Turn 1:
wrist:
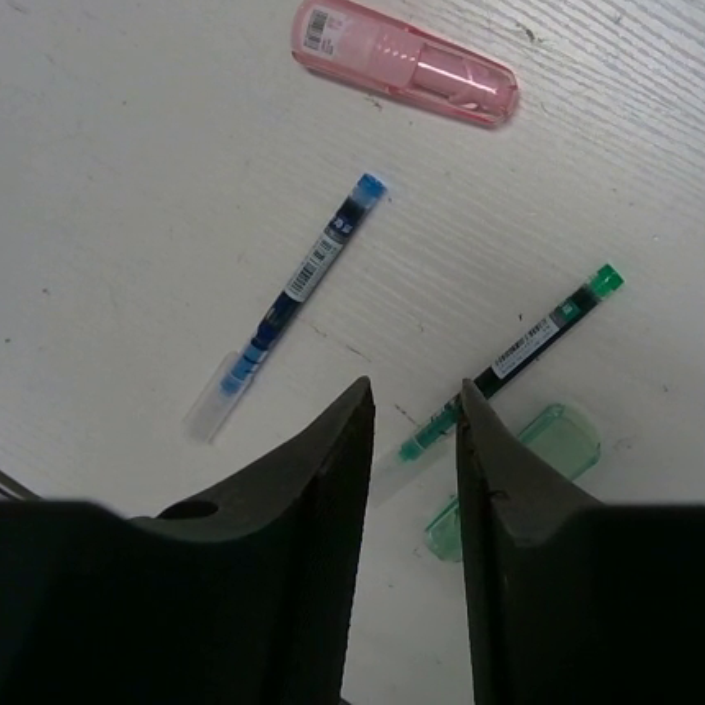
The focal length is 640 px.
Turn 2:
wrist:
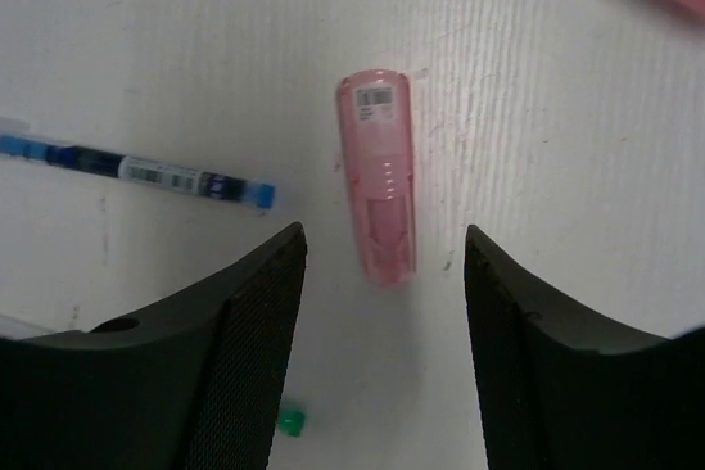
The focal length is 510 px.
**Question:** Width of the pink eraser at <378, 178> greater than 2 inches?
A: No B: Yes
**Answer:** A

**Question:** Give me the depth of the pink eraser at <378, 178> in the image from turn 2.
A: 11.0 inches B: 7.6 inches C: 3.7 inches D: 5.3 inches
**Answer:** B

